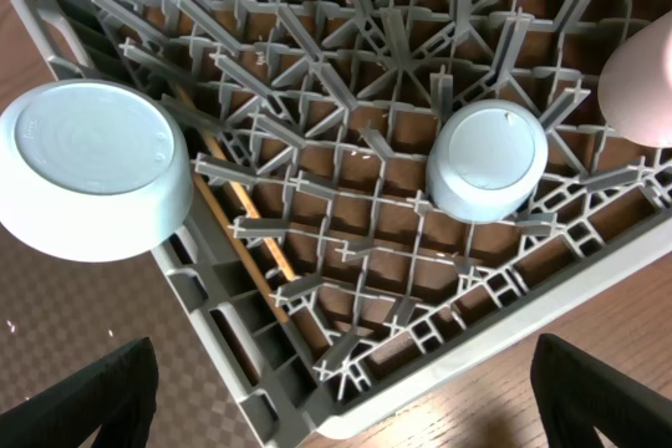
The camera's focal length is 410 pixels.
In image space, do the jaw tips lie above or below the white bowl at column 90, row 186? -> below
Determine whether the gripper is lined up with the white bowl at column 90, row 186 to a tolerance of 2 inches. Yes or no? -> no
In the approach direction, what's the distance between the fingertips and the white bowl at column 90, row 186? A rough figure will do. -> 5 inches
